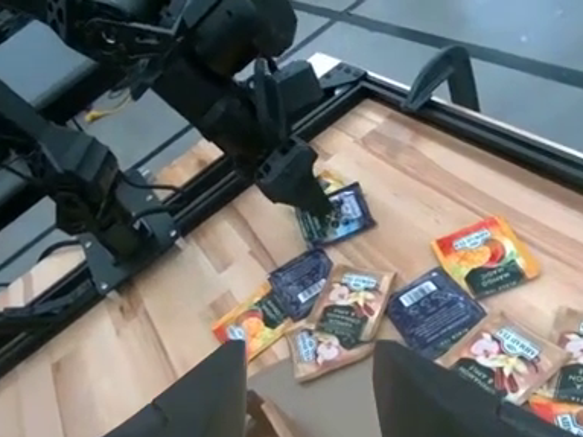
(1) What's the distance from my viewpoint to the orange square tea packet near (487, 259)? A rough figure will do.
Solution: 0.42 m.
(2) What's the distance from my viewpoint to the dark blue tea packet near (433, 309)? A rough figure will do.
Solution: 0.41 m.
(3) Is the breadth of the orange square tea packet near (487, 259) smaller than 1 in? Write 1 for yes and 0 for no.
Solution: 0
